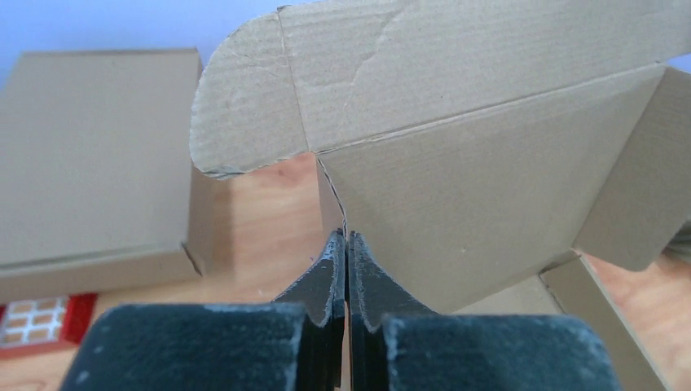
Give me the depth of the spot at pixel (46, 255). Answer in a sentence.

It's about 26.0 centimeters away.

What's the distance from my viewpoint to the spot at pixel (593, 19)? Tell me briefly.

Depth: 18.4 centimeters.

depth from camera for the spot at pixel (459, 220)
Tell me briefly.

Around 23.7 centimeters.

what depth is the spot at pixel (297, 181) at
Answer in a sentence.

The spot at pixel (297, 181) sits about 46.8 centimeters away.

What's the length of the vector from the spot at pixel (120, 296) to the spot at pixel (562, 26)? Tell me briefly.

Roughly 44.0 centimeters in a straight line.

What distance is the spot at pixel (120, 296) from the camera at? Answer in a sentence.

The spot at pixel (120, 296) sits about 36.5 centimeters away.

